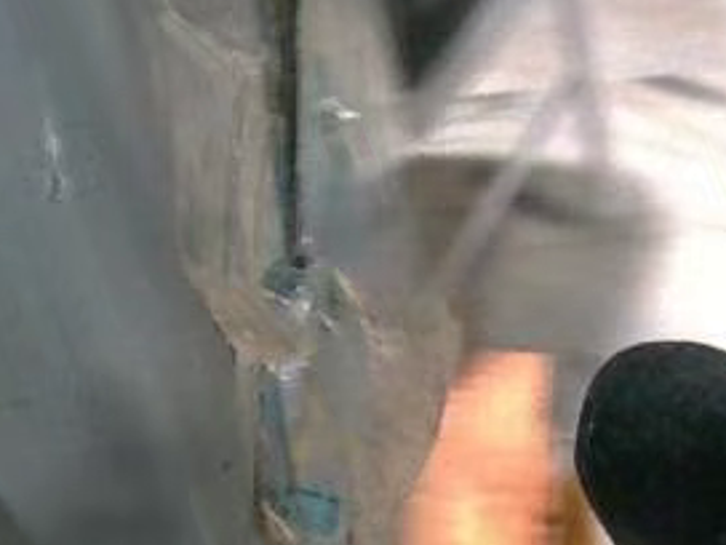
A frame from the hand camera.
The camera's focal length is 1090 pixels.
Distance of the point at (105, 396) from the lens? Use millimeters. Use a full sentence.
Answer: From the lens, the point at (105, 396) is about 82 mm away.
Is it more than 70 mm from the camera to the point at (230, 428)? Reply YES or NO.
Answer: YES
What's the z-distance of the point at (671, 276) from the camera? Use millimeters. Use a full sentence.
Answer: The point at (671, 276) appears at a camera distance of 1120 mm.
Please report the distance between the lens and the point at (105, 233). Use millimeters. Use a full sentence.
Answer: Relative to the camera, the point at (105, 233) sits at a depth of 74 mm.
In this picture, how far from the camera is the point at (684, 426)? Use millimeters. Use a full sentence.
Answer: The camera is separated from the point at (684, 426) by 91 mm.
Find the distance between the point at (684, 426) and the point at (166, 351). Use millimeters. Use a full sentence.
Answer: The distance of the point at (684, 426) from the point at (166, 351) is about 42 mm.
